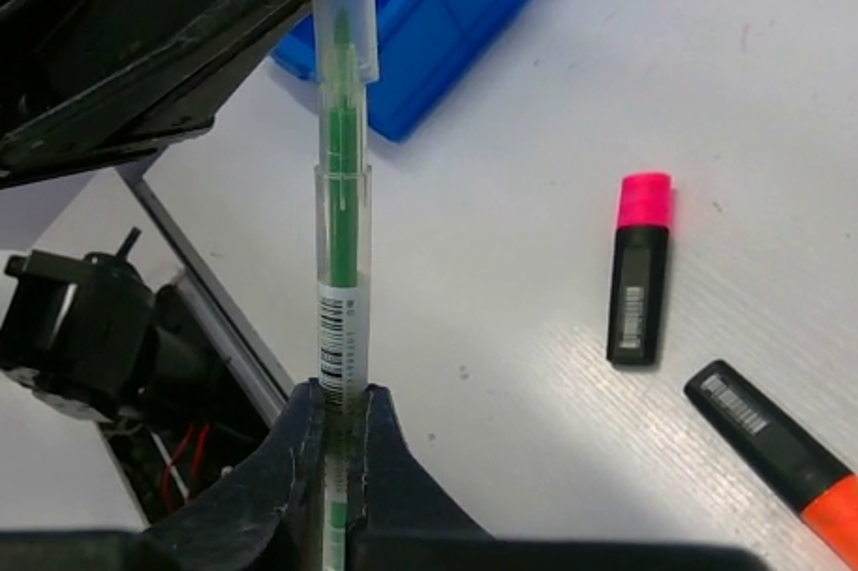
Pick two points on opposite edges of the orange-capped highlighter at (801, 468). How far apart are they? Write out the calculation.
Real span: about 2.6 cm
Edge pixels: (777, 493), (822, 447)
Span in pixels = sqrt((822 - 777)^2 + (493 - 447)^2) = 64 px
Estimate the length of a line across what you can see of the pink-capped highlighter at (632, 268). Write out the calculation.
Real span: about 2.5 cm
Edge pixels: (615, 267), (665, 271)
Span in pixels = sqrt((665 - 615)^2 + (271 - 267)^2) = 50 px
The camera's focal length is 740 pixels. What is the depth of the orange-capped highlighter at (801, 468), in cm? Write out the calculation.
Depth = focal length * real span / span in pixels = 740 * 2.6 / 64 = 30.1 cm
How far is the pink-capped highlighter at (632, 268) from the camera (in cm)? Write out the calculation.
Depth = focal length * real span / span in pixels = 740 * 2.5 / 50 = 37.0 cm
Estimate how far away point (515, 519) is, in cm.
36.8
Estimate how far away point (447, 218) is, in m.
0.469
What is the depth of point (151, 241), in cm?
61.0
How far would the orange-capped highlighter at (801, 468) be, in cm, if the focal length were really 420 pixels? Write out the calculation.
Depth = focal length * real span / span in pixels = 420 * 2.6 / 64 = 17.1 cm
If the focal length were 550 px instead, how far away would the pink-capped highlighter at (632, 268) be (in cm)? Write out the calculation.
Depth = focal length * real span / span in pixels = 550 * 2.5 / 50 = 27.5 cm
